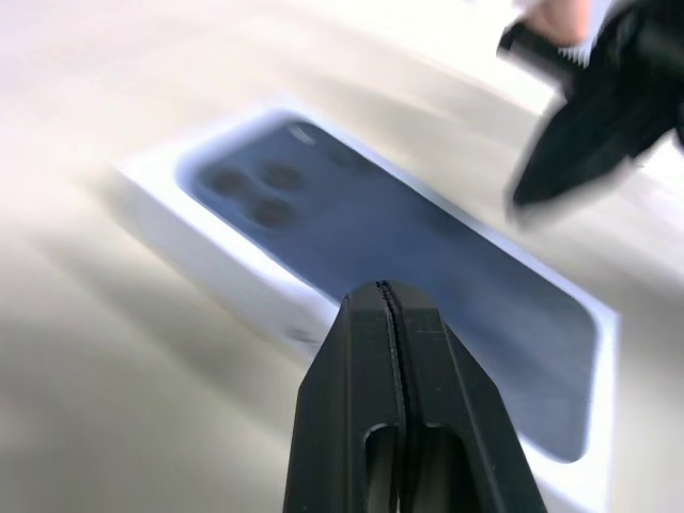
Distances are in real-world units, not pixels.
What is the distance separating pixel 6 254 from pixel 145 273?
0.040 m

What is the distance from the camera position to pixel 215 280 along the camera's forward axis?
0.139 metres

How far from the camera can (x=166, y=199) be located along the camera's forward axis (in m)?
0.137

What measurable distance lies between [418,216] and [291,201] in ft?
0.171

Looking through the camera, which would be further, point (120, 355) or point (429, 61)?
point (429, 61)

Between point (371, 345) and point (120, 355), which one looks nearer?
point (371, 345)

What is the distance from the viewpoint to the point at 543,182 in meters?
0.135

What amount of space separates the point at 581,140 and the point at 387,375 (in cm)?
11.0

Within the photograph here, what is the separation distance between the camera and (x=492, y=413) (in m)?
0.061

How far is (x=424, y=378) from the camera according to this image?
0.062 metres

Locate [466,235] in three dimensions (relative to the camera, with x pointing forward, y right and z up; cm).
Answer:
(17.1, 5.0, 1.0)

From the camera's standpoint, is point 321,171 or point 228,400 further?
point 321,171

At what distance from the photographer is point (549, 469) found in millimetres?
112

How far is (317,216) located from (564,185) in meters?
0.081

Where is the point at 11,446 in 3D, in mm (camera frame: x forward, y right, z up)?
(101, -81, -45)

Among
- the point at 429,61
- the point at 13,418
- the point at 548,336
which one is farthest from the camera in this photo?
the point at 429,61

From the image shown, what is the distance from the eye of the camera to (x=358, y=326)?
7.3 centimetres

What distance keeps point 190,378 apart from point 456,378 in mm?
87

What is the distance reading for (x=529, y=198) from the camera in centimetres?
13.7

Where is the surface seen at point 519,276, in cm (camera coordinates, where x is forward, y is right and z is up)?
(16.4, 6.9, -0.6)

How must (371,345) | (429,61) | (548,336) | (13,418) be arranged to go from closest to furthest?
(371,345) → (13,418) → (548,336) → (429,61)

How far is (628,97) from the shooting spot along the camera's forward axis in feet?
0.420

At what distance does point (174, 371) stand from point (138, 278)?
34 millimetres
